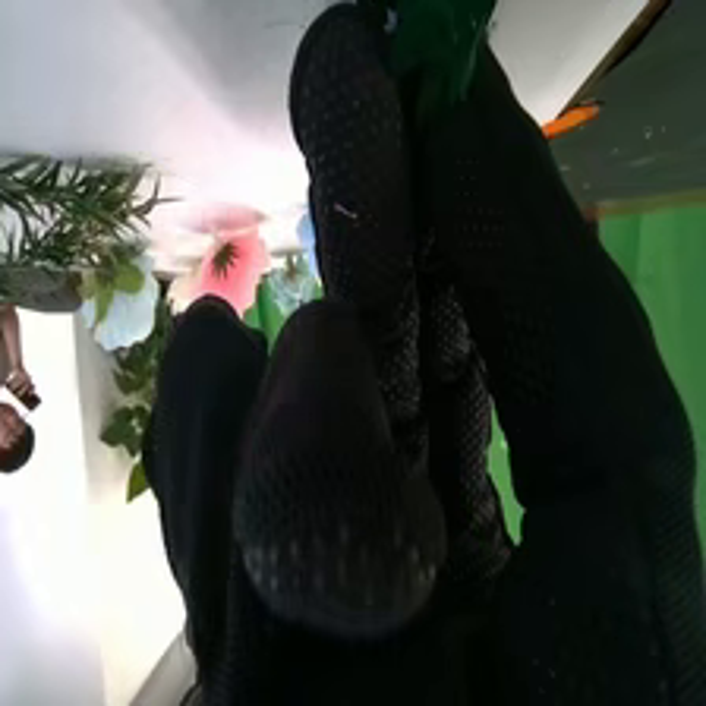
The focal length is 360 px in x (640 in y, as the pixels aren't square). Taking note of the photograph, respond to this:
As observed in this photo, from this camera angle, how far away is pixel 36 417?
2.53m

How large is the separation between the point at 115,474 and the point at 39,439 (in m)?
0.49

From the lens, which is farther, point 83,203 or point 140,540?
point 140,540

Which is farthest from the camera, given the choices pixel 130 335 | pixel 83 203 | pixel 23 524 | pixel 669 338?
pixel 23 524

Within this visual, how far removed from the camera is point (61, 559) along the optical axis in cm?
256.9

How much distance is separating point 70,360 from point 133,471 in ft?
2.12

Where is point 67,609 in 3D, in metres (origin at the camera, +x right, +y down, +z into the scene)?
(-2.113, 1.068, 2.583)

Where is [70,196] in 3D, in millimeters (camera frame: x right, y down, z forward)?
(-108, -33, 133)

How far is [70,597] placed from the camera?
2.58 metres

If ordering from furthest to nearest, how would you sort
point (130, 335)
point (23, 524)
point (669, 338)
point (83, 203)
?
1. point (23, 524)
2. point (669, 338)
3. point (130, 335)
4. point (83, 203)

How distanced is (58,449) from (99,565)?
1.829 ft

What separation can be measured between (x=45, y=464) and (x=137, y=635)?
3.317 feet

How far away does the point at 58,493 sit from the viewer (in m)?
2.55

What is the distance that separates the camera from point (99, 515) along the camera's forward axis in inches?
103.00

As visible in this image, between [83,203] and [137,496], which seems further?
[137,496]

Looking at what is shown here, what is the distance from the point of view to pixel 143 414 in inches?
108.68

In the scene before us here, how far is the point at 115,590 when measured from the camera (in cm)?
270.7

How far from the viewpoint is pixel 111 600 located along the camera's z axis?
268.7cm

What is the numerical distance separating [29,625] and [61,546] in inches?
16.21

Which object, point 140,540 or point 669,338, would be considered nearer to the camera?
point 669,338

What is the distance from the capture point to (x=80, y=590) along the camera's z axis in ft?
8.46

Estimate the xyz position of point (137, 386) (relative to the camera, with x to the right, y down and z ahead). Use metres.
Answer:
(-1.703, 0.156, 2.746)

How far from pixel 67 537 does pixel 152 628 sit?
80.9 centimetres
